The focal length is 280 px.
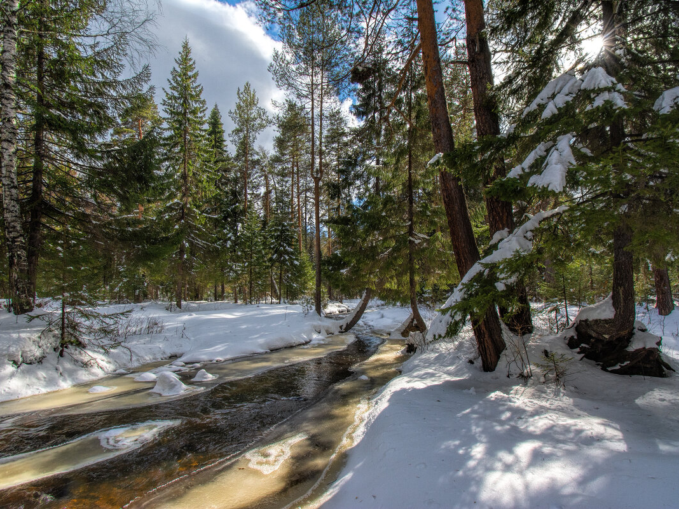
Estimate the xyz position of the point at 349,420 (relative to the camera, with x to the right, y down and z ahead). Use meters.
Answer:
(0.14, 2.57, 4.35)

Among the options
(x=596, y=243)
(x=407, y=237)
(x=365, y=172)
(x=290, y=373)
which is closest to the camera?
(x=596, y=243)

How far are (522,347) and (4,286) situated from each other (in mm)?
12218

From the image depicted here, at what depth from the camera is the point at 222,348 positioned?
333 inches

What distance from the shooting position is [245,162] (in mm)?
22454

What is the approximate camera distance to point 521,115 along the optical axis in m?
3.79

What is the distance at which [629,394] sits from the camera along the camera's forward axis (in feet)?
12.1

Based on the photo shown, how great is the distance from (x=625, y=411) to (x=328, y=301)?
809 inches

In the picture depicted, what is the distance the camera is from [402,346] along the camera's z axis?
1000cm

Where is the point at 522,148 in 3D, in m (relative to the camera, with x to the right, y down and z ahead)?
(2.66, -1.56, 4.26)

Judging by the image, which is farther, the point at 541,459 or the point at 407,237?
the point at 407,237

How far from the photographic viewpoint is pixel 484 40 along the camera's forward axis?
198 inches

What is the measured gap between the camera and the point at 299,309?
16733 millimetres

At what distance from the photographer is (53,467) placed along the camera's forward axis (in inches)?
119

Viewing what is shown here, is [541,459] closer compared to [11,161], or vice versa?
[541,459]

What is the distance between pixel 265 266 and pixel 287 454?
68.6ft

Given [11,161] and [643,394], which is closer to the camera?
[643,394]

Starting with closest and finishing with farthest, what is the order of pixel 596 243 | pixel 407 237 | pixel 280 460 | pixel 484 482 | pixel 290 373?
pixel 484 482, pixel 280 460, pixel 596 243, pixel 290 373, pixel 407 237

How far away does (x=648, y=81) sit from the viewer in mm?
4006

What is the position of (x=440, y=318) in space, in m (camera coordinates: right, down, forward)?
(1.44, 0.93, 4.15)

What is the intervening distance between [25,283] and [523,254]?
981 cm

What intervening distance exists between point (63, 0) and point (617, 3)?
36.7 feet

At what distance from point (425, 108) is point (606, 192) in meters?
6.00
